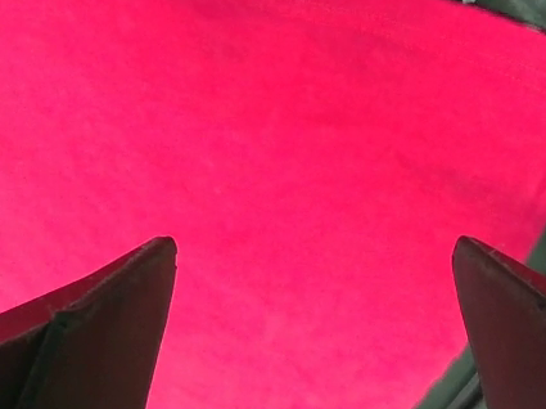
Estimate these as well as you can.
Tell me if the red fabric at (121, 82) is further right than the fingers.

no

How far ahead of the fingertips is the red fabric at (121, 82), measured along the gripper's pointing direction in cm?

9.8cm

